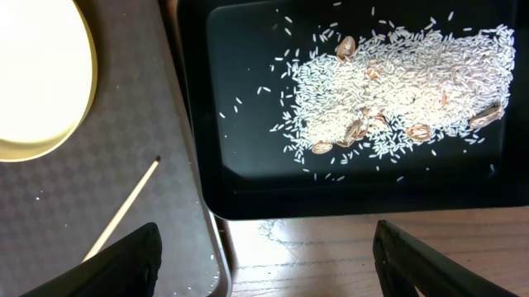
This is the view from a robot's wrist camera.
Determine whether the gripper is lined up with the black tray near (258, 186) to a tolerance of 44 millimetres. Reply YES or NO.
NO
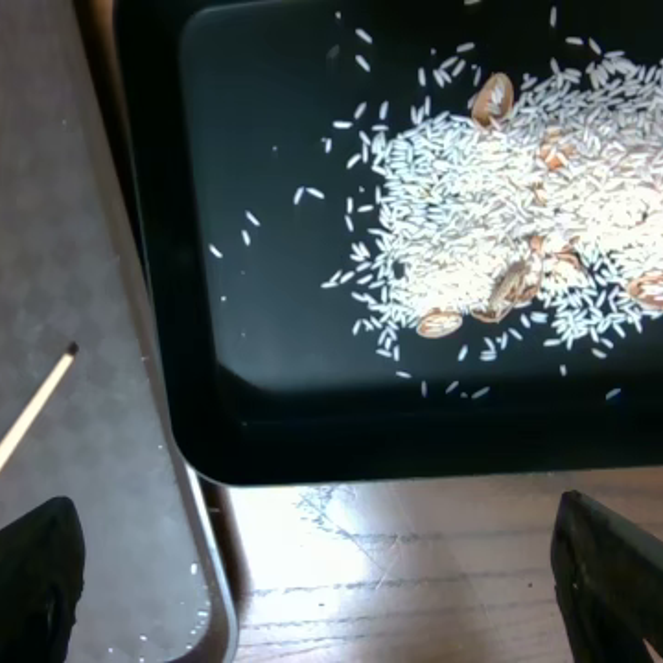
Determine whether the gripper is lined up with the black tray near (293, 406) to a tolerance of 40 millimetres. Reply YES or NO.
NO
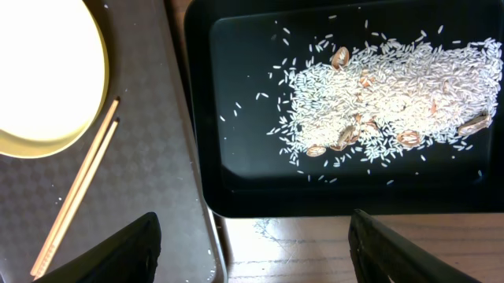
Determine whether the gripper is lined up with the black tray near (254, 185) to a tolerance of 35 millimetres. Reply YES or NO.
NO
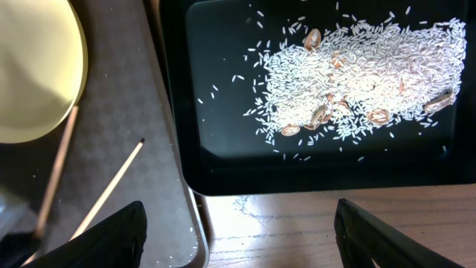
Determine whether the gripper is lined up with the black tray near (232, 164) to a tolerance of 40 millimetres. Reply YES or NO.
NO
